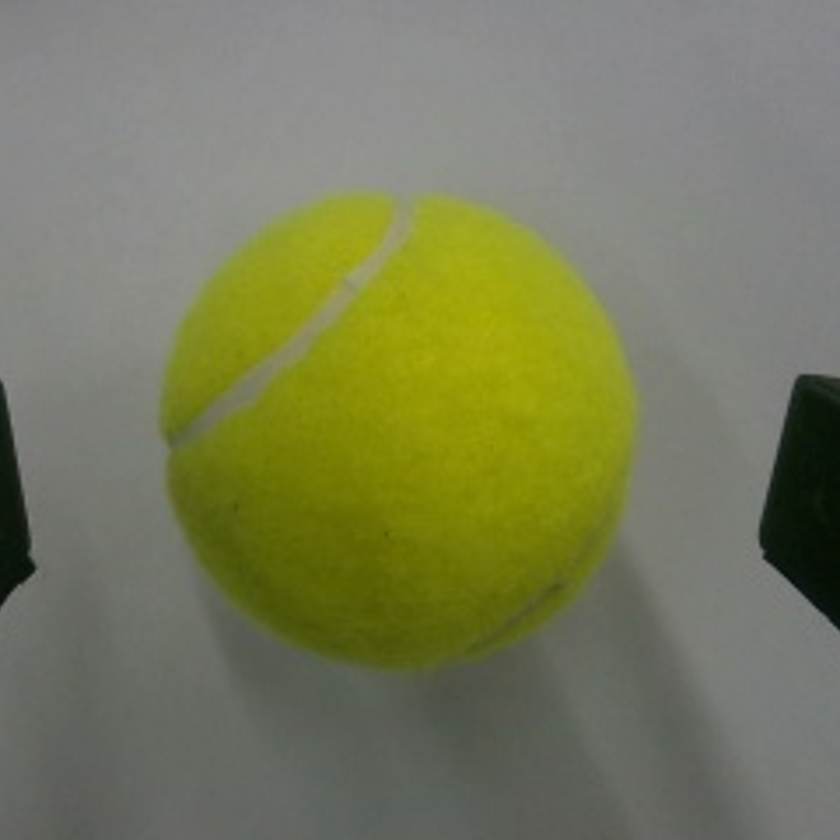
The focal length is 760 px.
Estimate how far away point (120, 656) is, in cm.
13.8
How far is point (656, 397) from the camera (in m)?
0.141
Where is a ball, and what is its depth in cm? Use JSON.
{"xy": [400, 428], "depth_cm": 8.0}
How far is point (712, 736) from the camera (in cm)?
12.9
